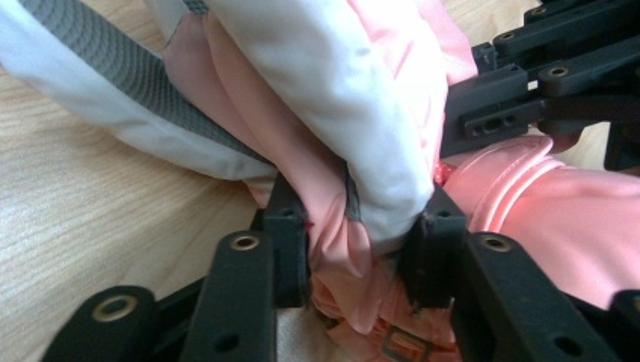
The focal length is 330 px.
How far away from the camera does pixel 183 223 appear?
0.111 meters

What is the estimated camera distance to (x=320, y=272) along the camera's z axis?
8.9cm

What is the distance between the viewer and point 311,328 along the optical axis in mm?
111

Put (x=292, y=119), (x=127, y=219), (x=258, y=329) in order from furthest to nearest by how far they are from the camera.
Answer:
1. (x=127, y=219)
2. (x=292, y=119)
3. (x=258, y=329)

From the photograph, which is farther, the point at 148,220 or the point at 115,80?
the point at 148,220

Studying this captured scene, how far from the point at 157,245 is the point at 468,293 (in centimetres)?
9.2

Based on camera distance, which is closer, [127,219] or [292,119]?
[292,119]

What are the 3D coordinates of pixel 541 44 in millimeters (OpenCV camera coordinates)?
(87, -54, 128)

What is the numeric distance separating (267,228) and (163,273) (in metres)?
0.049

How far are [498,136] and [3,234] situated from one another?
0.158m

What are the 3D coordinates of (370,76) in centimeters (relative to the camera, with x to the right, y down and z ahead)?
(1.0, -2.0, 6.3)

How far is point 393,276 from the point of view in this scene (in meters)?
0.089

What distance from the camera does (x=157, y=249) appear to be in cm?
10.5

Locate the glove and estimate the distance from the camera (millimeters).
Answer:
(363, 113), 66 millimeters

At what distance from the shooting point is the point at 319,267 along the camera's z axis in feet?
0.287

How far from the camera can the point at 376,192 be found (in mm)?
76

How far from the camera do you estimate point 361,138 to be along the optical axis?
6.8 centimetres
